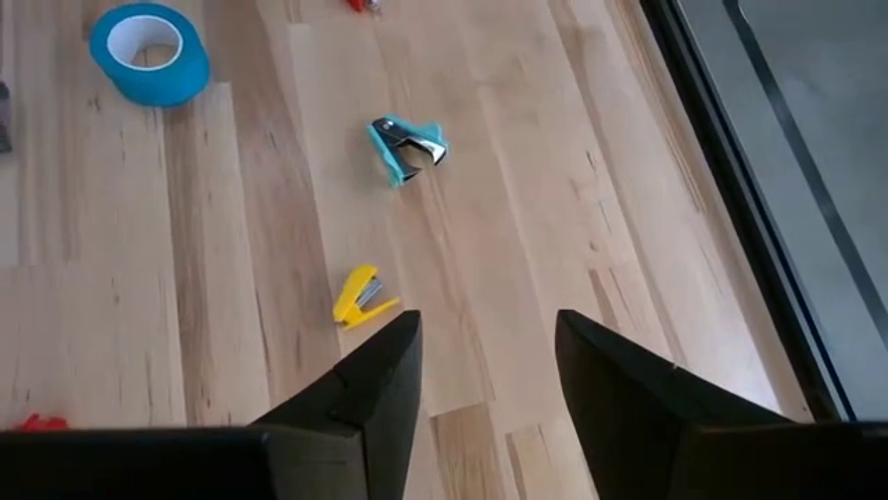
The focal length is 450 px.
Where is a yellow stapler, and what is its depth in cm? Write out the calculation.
Position in the image: (362, 286)
Edge pixels: (334, 317), (380, 283)
Apparent size = √((380 - 334)² + (317 - 283)²) = 57 px
Physical size ≈ 3.5 cm
Depth = focal length × physical size / apparent size = 450 × 3.5 / 57 = 27.6 cm
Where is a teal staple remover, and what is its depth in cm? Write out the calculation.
Position in the image: (396, 134)
Edge pixels: (380, 156), (441, 130)
Apparent size = √((441 - 380)² + (156 - 130)²) = 66 px
Physical size ≈ 4.6 cm
Depth = focal length × physical size / apparent size = 450 × 4.6 / 66 = 31.4 cm
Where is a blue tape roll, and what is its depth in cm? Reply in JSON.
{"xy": [136, 27], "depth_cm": 29.0}
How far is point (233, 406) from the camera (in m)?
0.256
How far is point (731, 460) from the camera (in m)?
0.050
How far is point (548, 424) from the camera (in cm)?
28.8
